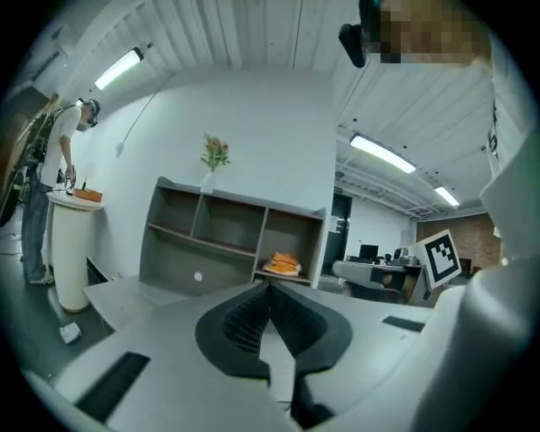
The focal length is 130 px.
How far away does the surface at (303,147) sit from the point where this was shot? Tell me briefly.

The surface at (303,147) has a depth from the camera of 29.1 in.

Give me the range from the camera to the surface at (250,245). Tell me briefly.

The estimated depth of the surface at (250,245) from the camera is 25.6 in.

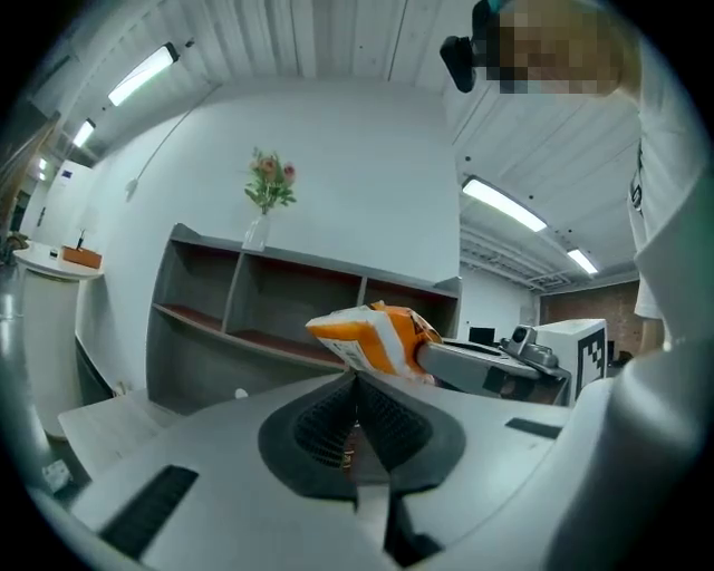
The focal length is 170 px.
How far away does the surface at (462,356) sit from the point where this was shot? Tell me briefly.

The surface at (462,356) has a depth from the camera of 4.1 in.

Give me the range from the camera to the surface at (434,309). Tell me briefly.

The estimated depth of the surface at (434,309) from the camera is 20.0 in.

